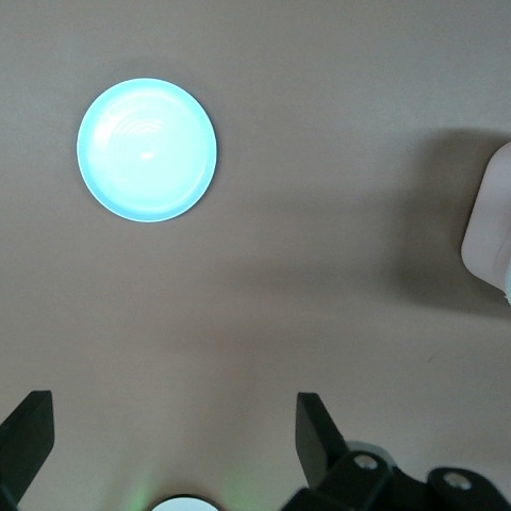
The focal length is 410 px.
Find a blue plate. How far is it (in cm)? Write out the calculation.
Position in the image: (147, 149)
Edge pixels: (96, 100), (197, 201)
Span in pixels = √((197 − 96)² + (201 − 100)²) = 143 px
True span ≈ 18.8 cm
Depth = focal length × true span / span in pixels = 410 × 18.8 / 143 = 53.9 cm
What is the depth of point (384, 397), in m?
0.651
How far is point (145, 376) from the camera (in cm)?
64.8
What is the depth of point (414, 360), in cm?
63.5
